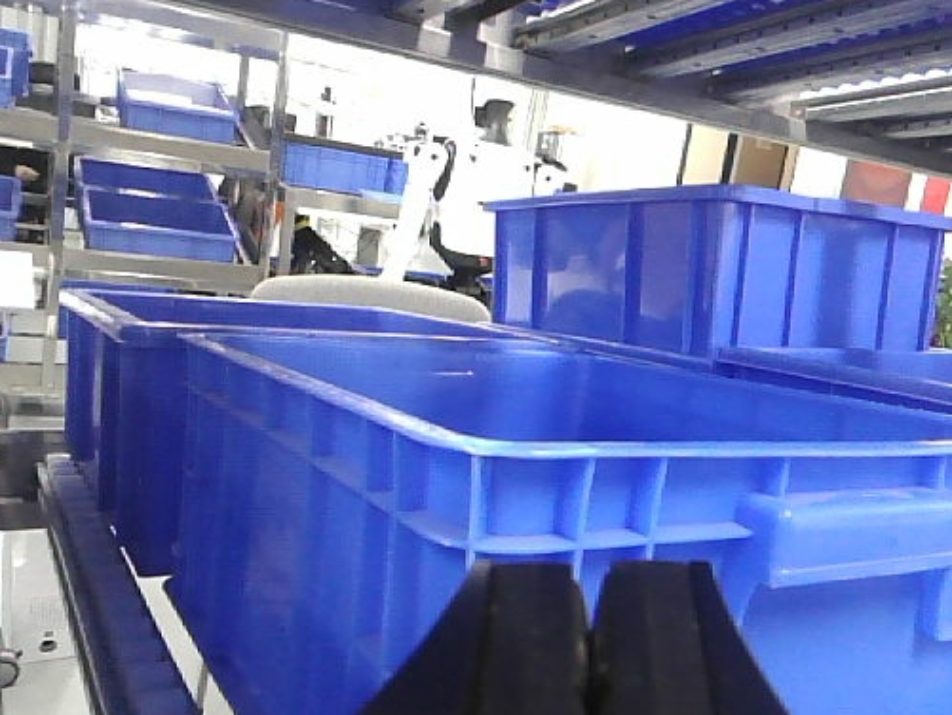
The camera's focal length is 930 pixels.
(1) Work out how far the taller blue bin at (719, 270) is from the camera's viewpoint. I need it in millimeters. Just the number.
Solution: 837
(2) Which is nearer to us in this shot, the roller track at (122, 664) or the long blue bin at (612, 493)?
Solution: long blue bin
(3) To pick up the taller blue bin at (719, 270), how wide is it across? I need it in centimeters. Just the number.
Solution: 14.6
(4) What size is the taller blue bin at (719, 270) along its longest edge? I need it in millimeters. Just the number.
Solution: 511
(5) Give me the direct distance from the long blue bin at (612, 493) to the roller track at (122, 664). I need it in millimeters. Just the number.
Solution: 366
